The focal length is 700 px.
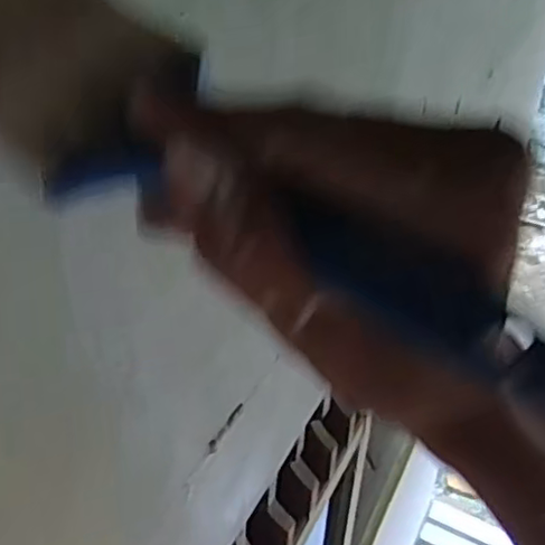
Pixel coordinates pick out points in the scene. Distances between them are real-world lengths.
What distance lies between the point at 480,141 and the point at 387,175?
2.3 centimetres

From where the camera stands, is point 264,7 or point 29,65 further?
point 264,7

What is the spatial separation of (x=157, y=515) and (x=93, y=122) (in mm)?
318

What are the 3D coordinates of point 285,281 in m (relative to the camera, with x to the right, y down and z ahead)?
(0.003, 0.002, 0.159)

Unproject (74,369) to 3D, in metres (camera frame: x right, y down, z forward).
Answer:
(-0.085, 0.042, 0.306)

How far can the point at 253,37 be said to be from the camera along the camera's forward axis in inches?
13.56

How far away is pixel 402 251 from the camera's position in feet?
0.515

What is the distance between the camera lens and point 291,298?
16.3cm

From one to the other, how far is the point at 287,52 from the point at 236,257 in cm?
25.8

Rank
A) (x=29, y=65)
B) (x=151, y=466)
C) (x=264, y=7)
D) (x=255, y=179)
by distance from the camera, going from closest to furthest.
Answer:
(x=255, y=179), (x=29, y=65), (x=264, y=7), (x=151, y=466)

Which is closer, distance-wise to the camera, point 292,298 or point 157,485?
point 292,298

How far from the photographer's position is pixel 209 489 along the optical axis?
483mm

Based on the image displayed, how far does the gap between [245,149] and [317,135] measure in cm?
1.6

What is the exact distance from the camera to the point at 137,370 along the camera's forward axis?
351 mm

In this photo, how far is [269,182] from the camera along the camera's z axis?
0.507 feet

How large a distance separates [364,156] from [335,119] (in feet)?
0.034

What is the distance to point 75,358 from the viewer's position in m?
0.303

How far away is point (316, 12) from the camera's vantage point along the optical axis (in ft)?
1.334

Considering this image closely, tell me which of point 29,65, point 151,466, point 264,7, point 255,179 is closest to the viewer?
point 255,179

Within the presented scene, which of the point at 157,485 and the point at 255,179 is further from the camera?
the point at 157,485

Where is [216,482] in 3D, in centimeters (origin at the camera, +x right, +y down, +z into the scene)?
(-3.8, 14.5, 48.9)

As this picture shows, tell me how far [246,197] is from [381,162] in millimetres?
31

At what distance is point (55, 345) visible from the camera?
28.6 centimetres
